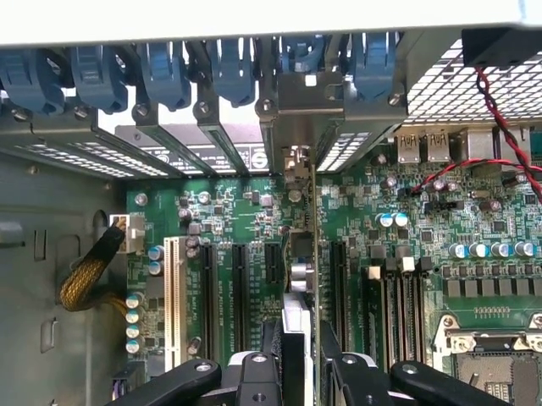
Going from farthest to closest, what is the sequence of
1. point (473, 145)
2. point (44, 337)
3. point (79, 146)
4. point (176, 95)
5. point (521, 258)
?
point (521, 258) > point (473, 145) > point (44, 337) > point (79, 146) > point (176, 95)

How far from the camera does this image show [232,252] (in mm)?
210

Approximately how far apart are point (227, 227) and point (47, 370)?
117 mm

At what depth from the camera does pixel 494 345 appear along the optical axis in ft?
0.67

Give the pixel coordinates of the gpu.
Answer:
(303, 282)

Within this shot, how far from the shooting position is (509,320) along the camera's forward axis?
206 mm

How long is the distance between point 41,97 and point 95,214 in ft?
0.36

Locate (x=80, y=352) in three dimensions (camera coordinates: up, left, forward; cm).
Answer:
(-7.8, 10.2, 17.7)

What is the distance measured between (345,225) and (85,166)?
0.15 m

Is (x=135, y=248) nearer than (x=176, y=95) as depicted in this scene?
No

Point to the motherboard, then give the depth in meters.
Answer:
(246, 211), 0.217 meters

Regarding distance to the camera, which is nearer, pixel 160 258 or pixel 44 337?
pixel 44 337

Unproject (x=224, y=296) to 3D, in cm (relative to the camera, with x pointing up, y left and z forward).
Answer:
(-5.7, 2.9, 21.3)

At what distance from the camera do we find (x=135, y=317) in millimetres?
207

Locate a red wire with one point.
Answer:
(511, 140)

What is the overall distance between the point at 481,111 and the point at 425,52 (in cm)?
8.1

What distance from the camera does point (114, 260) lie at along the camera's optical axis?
8.05 inches

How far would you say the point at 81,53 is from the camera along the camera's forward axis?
93mm

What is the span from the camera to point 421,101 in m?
0.15

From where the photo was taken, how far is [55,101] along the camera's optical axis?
10.2cm
